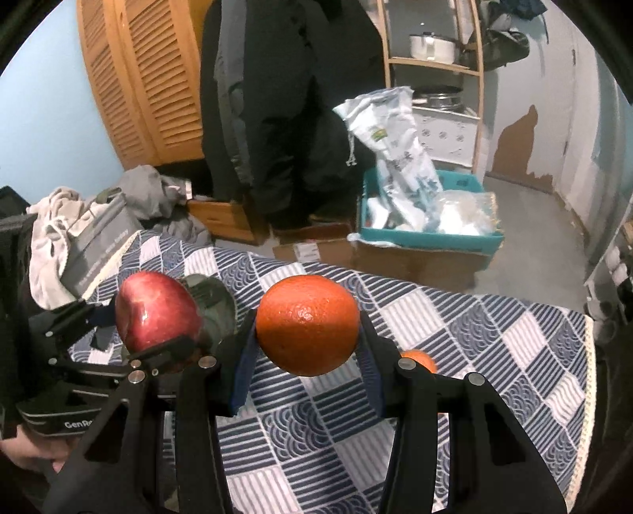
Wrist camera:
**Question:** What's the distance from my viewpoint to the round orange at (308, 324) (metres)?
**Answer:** Its depth is about 0.096 m.

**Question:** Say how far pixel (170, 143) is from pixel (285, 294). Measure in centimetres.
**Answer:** Approximately 95.6 cm.

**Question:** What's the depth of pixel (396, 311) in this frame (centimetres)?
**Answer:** I'd estimate 33.9 cm.

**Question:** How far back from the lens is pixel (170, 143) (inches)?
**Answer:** Maybe 30.3 in.

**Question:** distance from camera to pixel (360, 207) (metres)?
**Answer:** Roughly 0.614 m from the viewpoint.

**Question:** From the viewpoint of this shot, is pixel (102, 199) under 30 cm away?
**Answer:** no

